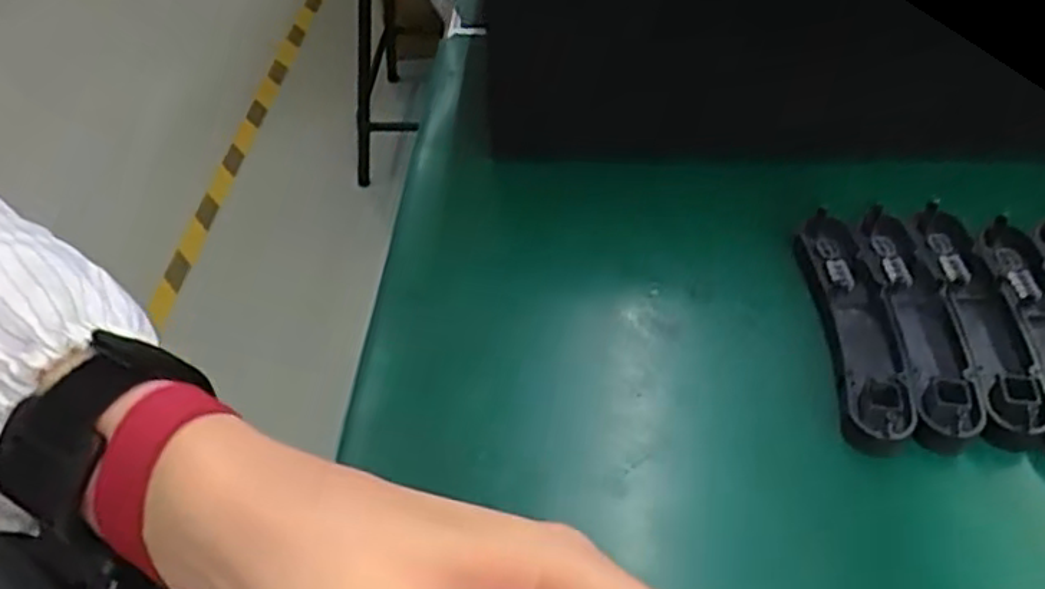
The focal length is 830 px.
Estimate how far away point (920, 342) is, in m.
0.34
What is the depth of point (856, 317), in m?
0.35
